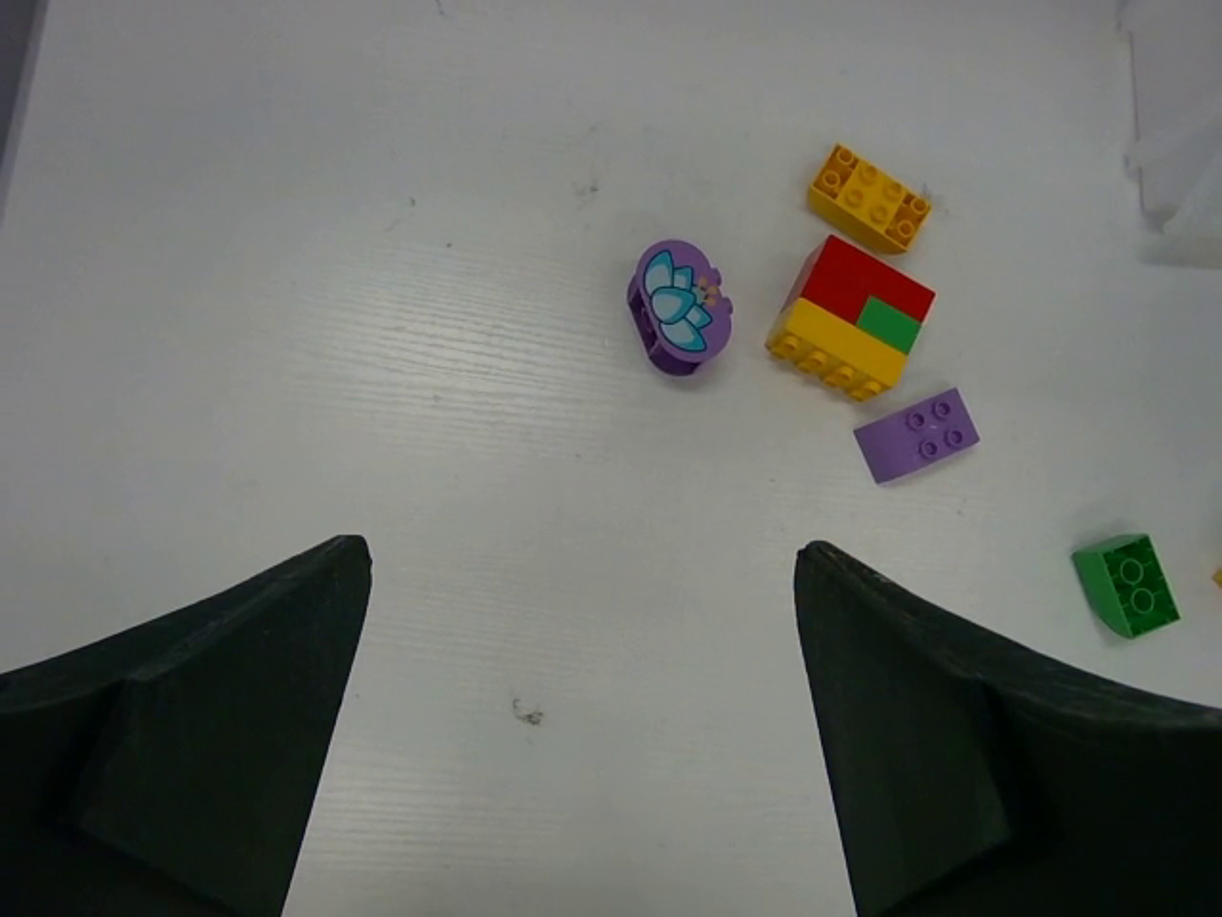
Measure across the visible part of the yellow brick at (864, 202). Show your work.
Physical size ≈ 6.1 cm
Opposite edges: (819, 174), (916, 236)
Size in the image = √((916 − 819)² + (236 − 174)²) = 115 px
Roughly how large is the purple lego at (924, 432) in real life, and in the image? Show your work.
Physical size ≈ 5.8 cm
Opposite edges: (865, 459), (968, 414)
Size in the image = √((968 − 865)² + (459 − 414)²) = 112 px
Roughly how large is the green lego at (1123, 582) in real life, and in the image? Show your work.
Physical size ≈ 5.2 cm
Opposite edges: (1107, 539), (1143, 633)
Size in the image = √((1143 − 1107)² + (633 − 539)²) = 101 px
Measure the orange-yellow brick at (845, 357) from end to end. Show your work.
Physical size ≈ 6.6 cm
Opposite edges: (778, 321), (894, 384)
Size in the image = √((894 − 778)² + (384 − 321)²) = 132 px
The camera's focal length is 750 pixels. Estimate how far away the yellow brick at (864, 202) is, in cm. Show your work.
Distance from the camera = focal length × physical size ÷ size in the image = 750 × 6.1 ÷ 115 = 39.8 cm
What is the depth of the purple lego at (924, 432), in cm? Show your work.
Distance from the camera = focal length × physical size ÷ size in the image = 750 × 5.8 ÷ 112 = 38.8 cm
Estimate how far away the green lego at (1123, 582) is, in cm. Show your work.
Distance from the camera = focal length × physical size ÷ size in the image = 750 × 5.2 ÷ 101 = 38.6 cm
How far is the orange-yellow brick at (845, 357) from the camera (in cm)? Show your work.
Distance from the camera = focal length × physical size ÷ size in the image = 750 × 6.6 ÷ 132 = 37.5 cm
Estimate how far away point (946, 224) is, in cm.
41.9
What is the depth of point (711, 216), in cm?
40.3
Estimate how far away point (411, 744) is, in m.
0.35
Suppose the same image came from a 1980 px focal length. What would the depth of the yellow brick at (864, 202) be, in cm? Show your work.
Distance from the camera = focal length × physical size ÷ size in the image = 1980 × 6.1 ÷ 115 = 105.0 cm
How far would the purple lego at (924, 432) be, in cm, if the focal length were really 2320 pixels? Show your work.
Distance from the camera = focal length × physical size ÷ size in the image = 2320 × 5.8 ÷ 112 = 120.1 cm
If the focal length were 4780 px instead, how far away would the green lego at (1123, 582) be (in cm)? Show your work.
Distance from the camera = focal length × physical size ÷ size in the image = 4780 × 5.2 ÷ 101 = 246.1 cm
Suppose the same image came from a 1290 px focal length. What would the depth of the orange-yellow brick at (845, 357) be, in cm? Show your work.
Distance from the camera = focal length × physical size ÷ size in the image = 1290 × 6.6 ÷ 132 = 64.5 cm
